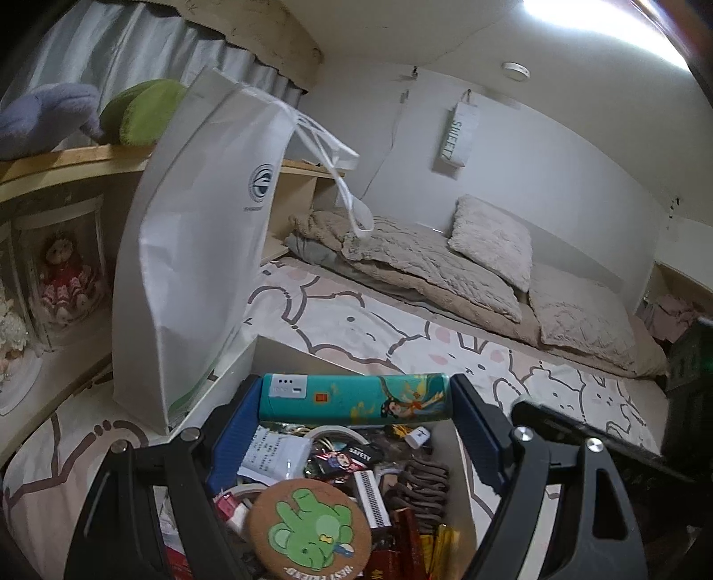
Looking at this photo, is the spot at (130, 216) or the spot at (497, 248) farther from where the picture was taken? the spot at (497, 248)
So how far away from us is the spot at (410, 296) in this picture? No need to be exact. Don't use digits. eighty-six centimetres
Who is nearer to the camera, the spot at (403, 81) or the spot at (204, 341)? the spot at (204, 341)
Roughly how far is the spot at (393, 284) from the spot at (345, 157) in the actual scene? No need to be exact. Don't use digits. sixty-one centimetres
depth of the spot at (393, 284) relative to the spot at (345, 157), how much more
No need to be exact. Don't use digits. fifty-eight centimetres
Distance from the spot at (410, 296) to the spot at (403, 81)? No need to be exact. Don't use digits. one hundred one centimetres
